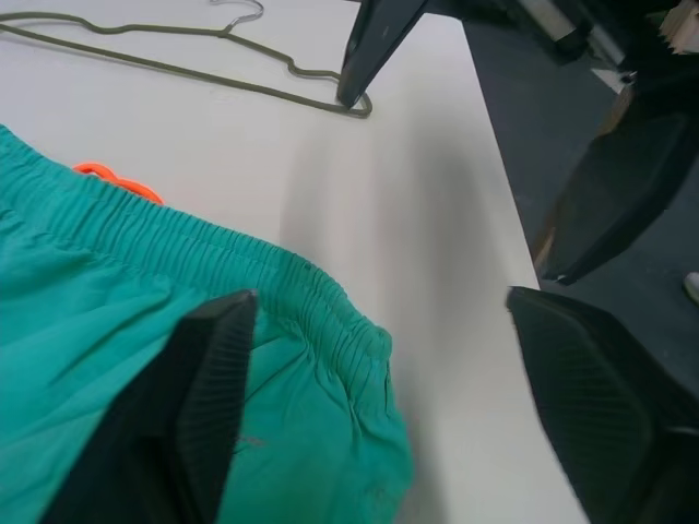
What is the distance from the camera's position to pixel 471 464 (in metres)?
0.144

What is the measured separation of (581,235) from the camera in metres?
0.116

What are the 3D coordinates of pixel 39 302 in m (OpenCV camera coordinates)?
(-0.105, 0.013, 0.145)

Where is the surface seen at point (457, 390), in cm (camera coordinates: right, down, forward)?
(4.1, 4.8, 16.3)

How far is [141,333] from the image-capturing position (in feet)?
0.475

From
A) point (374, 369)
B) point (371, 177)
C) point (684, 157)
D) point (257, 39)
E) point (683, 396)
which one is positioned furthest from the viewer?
point (257, 39)

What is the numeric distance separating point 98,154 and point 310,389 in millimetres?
181

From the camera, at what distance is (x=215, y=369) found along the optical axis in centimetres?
7.3

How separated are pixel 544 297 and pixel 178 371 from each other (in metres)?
0.075

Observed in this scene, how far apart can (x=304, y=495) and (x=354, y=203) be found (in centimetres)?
15.1

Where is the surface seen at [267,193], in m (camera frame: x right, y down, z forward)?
(-0.044, -0.038, 0.231)

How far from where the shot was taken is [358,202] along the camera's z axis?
23.6 cm

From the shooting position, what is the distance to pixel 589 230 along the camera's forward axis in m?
0.114

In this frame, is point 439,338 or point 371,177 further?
point 371,177

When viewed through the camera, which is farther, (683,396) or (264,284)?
(264,284)

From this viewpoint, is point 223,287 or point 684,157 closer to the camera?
point 684,157

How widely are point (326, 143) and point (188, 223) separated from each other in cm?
12.7

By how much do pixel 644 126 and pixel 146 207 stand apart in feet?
0.563

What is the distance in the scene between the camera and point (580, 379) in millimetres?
73

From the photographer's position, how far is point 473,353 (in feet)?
0.582

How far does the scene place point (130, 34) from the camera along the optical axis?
13.54 inches

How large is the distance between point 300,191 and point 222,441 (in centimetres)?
17.5

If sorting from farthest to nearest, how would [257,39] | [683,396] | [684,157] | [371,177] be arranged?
[257,39] > [371,177] > [684,157] > [683,396]
